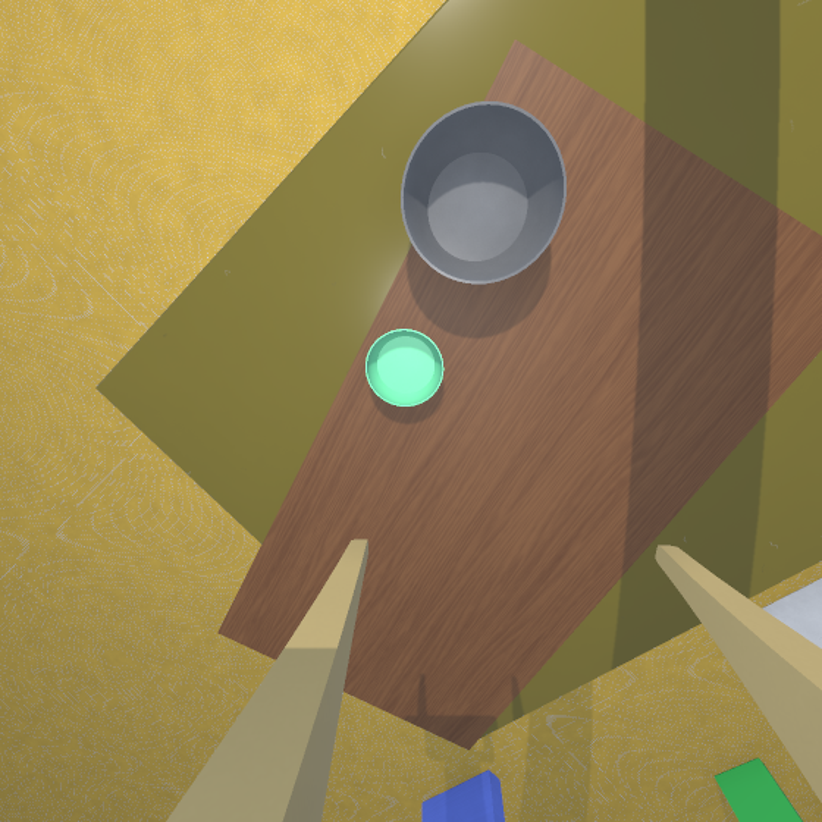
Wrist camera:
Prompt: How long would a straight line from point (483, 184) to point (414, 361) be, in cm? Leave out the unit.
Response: 13.2

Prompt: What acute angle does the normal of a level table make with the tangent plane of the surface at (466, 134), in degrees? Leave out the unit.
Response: 25

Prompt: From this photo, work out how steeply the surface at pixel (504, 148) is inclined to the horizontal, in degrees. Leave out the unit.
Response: 60

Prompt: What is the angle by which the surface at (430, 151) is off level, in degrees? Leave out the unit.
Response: 69

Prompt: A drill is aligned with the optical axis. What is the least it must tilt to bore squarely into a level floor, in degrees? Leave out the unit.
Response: 18

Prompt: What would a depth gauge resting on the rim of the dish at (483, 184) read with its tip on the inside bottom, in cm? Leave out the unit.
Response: 3.5

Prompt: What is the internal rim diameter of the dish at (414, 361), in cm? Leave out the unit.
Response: 5.7

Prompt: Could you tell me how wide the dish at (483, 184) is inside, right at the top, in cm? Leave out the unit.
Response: 9.7

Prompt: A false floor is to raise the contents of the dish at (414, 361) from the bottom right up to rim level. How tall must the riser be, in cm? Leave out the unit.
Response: 1.4

